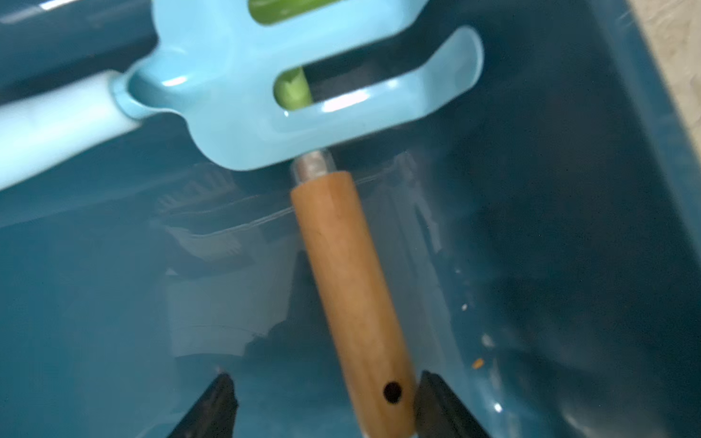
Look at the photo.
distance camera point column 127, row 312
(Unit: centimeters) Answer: 11.1
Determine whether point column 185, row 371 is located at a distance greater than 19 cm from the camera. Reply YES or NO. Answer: NO.
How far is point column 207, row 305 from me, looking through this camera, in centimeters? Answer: 11.3
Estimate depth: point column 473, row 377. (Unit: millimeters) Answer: 117
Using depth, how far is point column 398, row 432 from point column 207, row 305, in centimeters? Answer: 7.4
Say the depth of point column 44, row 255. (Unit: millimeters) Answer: 110
